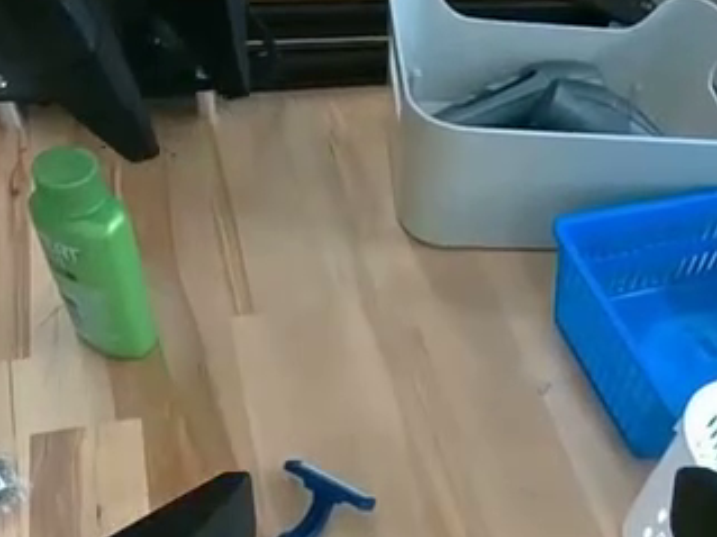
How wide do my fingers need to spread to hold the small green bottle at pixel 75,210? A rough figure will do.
3 centimeters

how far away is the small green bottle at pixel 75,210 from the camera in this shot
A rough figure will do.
26 centimeters

